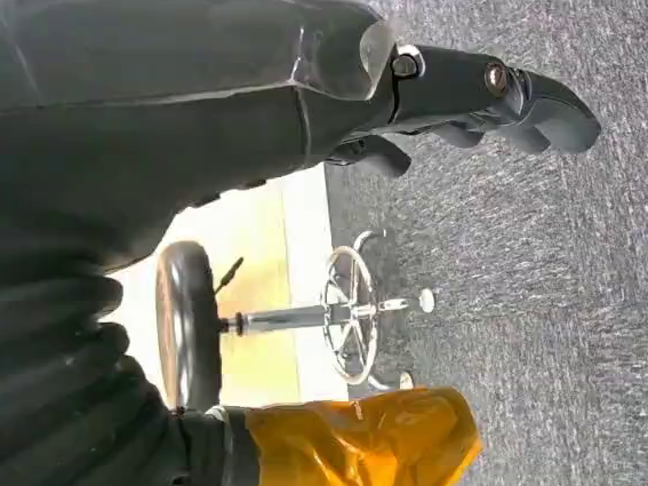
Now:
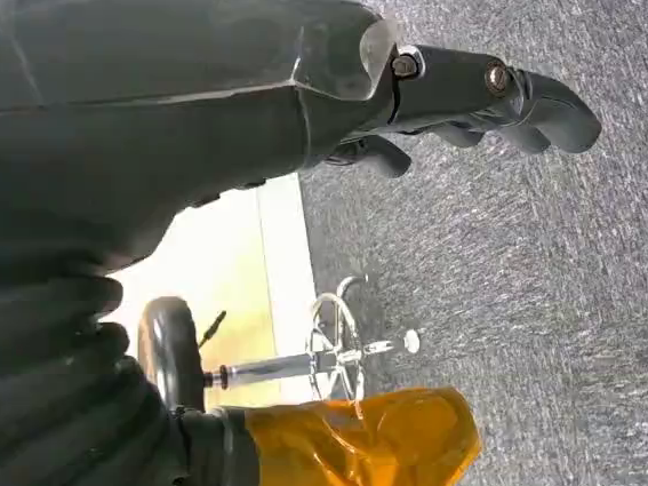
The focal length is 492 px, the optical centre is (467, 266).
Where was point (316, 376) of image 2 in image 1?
[329, 328]
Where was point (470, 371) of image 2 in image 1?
[484, 335]
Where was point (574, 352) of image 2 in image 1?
[592, 328]
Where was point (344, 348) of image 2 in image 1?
[359, 302]
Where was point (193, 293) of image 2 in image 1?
[210, 237]
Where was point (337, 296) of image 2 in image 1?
[354, 250]
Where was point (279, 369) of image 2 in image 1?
[293, 319]
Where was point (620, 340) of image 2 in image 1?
[641, 320]
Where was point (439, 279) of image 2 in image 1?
[458, 241]
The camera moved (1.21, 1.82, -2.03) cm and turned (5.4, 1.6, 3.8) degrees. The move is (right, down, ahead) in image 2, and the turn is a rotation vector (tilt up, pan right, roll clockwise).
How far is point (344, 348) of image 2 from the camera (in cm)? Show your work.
Match in image 1: (359, 302)
Lens distortion: small
Corrected for the turn = (359, 302) rotated by (-5.4, -1.6, -3.8) degrees = (347, 357)
Disparity in y = 357 - 348 = 9 px, too small to triangulate
Estimated depth ≈ 120.2 cm
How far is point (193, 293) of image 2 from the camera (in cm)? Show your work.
Match in image 1: (210, 237)
Lens distortion: small
Corrected for the turn = (210, 237) rotated by (-5.4, -1.6, -3.8) degrees = (192, 301)
Disparity in y = 301 - 293 = 8 px, too small to triangulate
Estimated depth ≈ 121.2 cm
